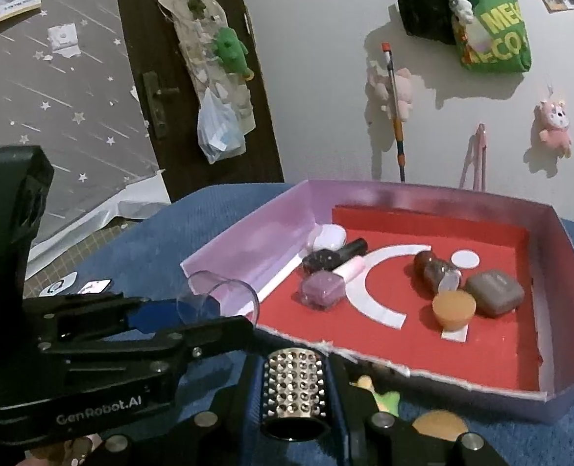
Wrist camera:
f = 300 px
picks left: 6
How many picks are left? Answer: There are 6 picks left.
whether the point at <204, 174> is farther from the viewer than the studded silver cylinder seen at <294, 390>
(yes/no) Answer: Yes
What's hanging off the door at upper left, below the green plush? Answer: A white plastic bag
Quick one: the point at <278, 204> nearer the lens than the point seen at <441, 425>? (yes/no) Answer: No
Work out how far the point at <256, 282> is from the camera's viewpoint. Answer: 32.6 cm, roughly.
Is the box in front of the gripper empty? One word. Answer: No
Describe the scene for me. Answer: A black gripper is reaching in over a blue surface, next to an open box with pale purple sides and a red-orange and white inside. The box holds several small rounded objects in pink, brown and grey. Behind it there's a pale wall with plush toys hanging on it, and a dark door to the left.
